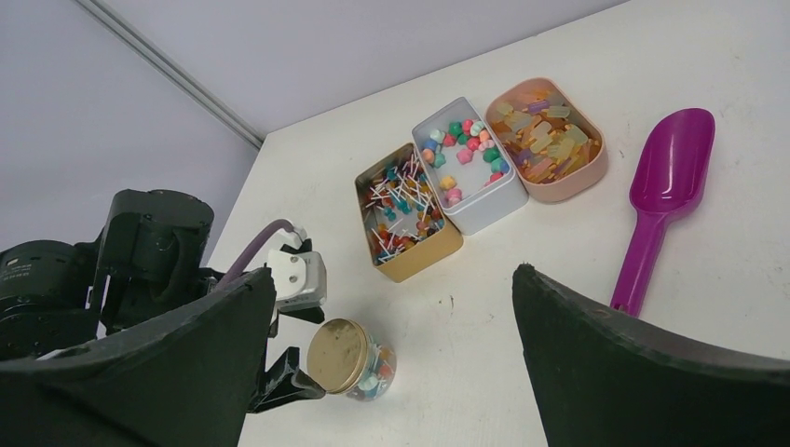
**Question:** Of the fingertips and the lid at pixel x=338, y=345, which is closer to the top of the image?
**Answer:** the fingertips

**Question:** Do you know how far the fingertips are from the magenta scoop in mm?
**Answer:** 350 millimeters

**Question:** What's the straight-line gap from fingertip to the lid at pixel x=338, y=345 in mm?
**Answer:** 338 millimeters

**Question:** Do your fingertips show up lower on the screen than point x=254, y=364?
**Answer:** no

